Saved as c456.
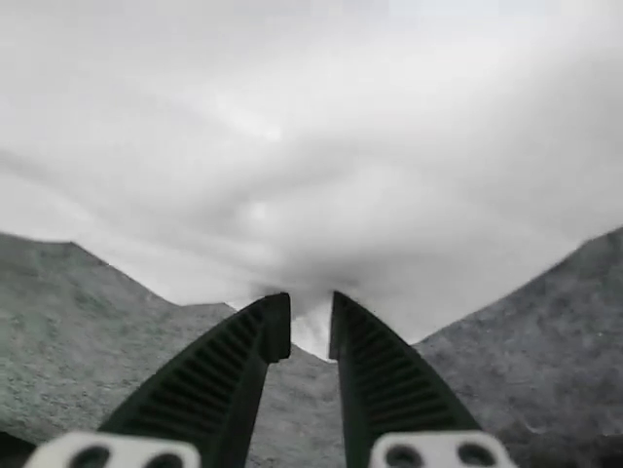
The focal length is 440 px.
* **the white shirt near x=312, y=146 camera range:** 10.3cm
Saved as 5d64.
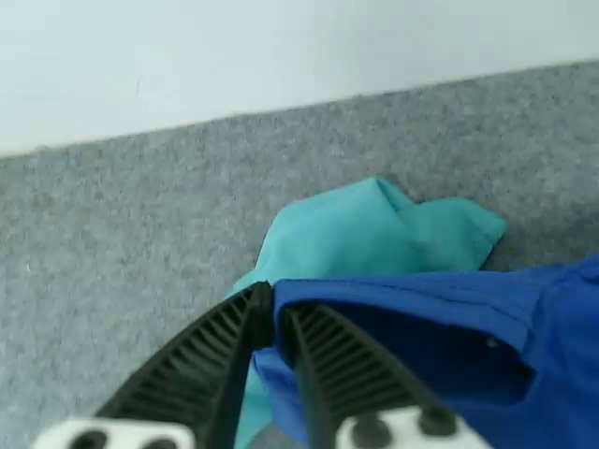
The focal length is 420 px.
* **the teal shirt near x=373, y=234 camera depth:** 25.2cm
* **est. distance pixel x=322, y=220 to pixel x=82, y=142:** 25.6cm
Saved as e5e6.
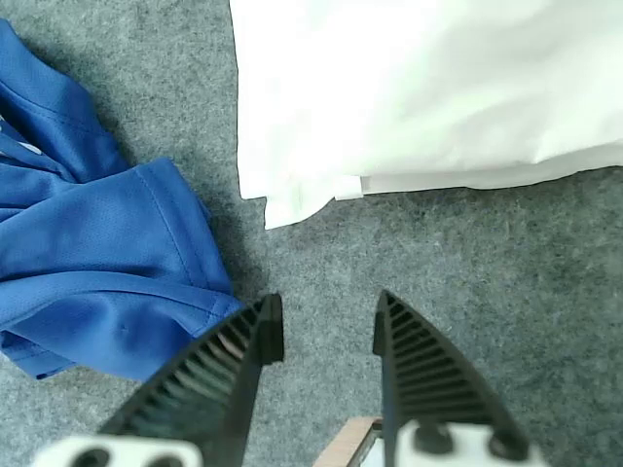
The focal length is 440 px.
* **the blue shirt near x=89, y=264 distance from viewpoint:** 19.7cm
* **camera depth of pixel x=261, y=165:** 21.3cm
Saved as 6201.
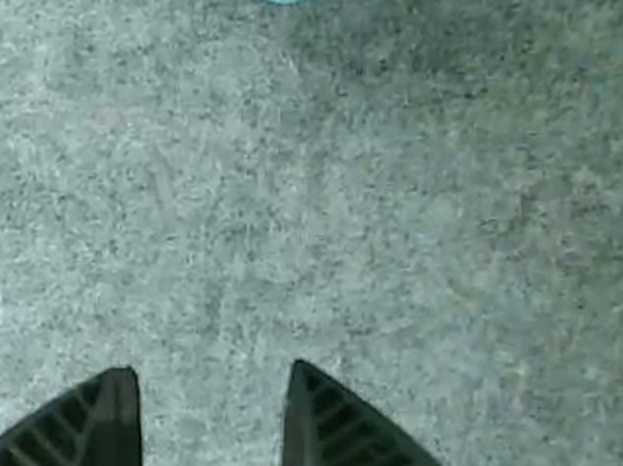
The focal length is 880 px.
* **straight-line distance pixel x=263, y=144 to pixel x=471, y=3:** 7.0cm
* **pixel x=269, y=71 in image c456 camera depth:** 9.6cm
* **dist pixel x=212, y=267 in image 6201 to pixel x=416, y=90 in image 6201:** 7.7cm
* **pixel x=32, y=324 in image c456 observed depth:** 16.1cm
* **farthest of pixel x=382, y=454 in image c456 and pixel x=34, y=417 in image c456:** Pixel x=34, y=417 in image c456
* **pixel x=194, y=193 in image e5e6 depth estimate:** 21.5cm
